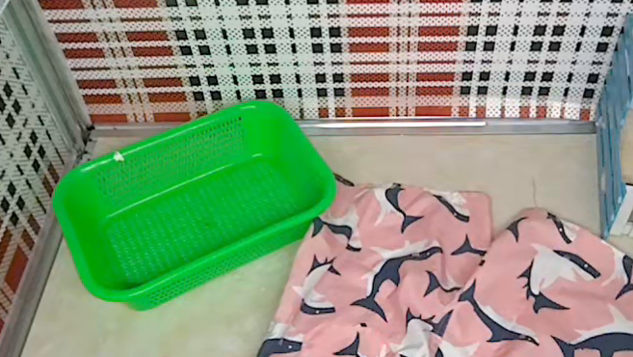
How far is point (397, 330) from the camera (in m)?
0.98
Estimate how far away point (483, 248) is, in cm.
104.5
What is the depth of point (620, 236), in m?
1.08
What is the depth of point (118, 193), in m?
1.10
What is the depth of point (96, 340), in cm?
98.2
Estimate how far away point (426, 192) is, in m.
1.15
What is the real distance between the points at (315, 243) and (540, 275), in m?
0.33
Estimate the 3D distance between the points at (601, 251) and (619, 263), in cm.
3.1
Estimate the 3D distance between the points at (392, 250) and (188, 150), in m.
0.36
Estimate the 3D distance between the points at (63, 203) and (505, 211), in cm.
66.8
